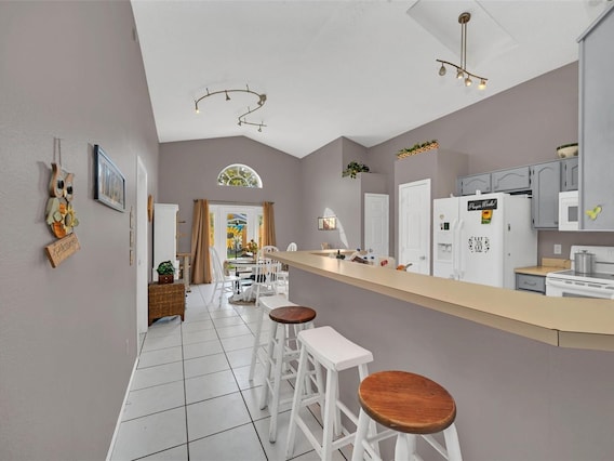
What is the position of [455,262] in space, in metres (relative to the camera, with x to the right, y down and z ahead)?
(2.00, 0.43, 3.68)

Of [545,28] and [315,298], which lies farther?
[545,28]

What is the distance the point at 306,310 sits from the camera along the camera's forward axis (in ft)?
6.47

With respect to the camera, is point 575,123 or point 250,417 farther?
point 575,123

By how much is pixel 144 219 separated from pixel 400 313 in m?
3.45

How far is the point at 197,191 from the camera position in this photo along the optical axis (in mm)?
7256

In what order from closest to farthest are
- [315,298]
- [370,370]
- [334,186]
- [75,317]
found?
[75,317] → [370,370] → [315,298] → [334,186]

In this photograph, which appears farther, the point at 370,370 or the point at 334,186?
the point at 334,186

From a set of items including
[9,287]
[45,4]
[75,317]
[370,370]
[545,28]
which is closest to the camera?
[9,287]

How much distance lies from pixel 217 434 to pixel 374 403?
1.48 metres

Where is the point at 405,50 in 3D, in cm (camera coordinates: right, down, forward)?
(124, -224, 345)

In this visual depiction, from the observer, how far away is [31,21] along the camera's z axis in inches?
32.7

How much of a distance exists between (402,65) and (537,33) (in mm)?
1448

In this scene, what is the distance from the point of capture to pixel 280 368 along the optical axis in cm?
180

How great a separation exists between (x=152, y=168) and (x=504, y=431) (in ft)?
19.0

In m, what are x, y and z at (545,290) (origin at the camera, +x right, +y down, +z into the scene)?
(2.63, 0.66, 2.98)

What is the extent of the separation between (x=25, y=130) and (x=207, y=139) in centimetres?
705

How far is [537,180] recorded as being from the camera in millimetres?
3266

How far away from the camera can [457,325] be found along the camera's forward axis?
1.12m

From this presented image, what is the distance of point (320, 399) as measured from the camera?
1.76 meters

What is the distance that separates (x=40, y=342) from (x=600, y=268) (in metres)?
4.55

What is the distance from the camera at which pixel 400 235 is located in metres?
4.77

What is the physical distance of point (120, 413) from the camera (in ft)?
6.78
